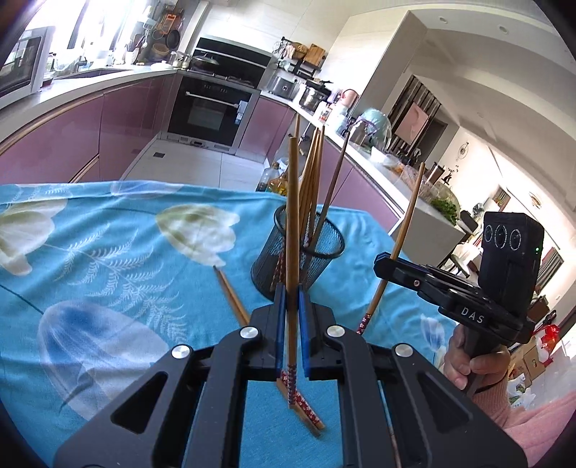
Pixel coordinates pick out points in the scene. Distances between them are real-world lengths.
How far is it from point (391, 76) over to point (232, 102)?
About 1.55 m.
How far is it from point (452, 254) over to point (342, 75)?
About 2.15 m.
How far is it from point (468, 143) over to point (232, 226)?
About 5.32 m.
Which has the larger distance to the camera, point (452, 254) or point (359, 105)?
Point (452, 254).
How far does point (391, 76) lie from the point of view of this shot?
About 1.40 m.
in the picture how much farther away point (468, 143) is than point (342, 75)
About 1.52 m.
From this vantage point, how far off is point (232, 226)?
About 0.34 m.
